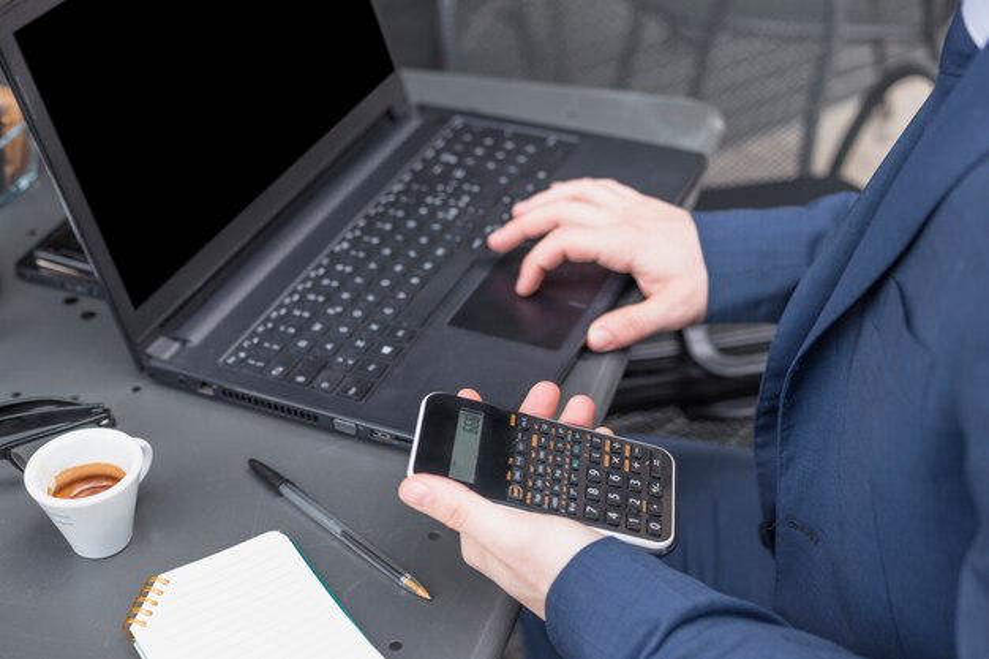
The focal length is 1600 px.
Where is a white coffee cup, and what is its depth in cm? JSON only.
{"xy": [101, 508], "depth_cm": 86.6}
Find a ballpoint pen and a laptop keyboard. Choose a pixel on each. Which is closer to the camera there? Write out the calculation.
Ballpoint pen: pixel (337, 528), depth ≈ 90.4 cm
Laptop keyboard: pixel (395, 259), depth ≈ 108.9 cm
Comparison: 90.4 < 108.9
Closer: ballpoint pen
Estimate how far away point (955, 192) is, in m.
0.793
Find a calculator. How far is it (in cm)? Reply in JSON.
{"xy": [550, 466], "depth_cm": 90.5}
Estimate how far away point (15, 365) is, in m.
1.032
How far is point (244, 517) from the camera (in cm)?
92.0
